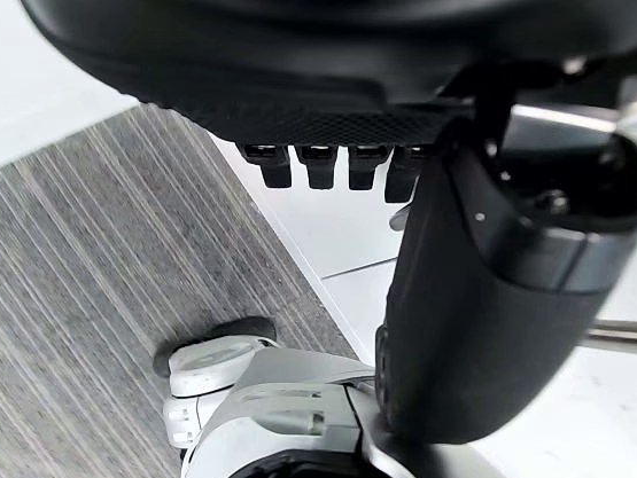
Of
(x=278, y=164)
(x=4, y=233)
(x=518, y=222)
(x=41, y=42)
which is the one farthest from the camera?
(x=4, y=233)

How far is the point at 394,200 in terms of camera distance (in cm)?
13.1

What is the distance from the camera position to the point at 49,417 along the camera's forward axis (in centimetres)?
52.9

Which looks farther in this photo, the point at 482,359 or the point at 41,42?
the point at 41,42

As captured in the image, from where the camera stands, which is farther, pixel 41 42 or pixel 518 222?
pixel 41 42

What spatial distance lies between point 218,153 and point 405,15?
2.095 ft

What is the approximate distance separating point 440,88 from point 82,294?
25.52 inches

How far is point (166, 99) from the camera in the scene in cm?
5.7

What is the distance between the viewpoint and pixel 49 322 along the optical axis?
1.797ft

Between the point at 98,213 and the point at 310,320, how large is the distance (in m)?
0.39

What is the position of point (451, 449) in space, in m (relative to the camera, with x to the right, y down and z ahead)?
(0.034, 0.054, 0.084)

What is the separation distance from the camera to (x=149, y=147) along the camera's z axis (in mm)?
613

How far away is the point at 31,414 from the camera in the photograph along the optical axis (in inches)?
20.69

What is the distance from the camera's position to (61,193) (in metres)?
0.58

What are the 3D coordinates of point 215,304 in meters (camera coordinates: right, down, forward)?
(-0.173, 0.112, 0.596)

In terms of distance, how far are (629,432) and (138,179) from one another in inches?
26.06

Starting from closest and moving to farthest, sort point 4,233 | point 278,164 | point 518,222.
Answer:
point 518,222 < point 278,164 < point 4,233

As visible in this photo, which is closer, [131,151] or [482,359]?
[482,359]

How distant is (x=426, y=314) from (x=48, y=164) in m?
0.69

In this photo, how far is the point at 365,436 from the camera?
0.301 ft

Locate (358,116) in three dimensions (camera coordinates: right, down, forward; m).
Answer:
(0.007, -0.022, 0.061)

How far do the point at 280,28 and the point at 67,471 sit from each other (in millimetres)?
706

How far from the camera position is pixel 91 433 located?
1.757 feet
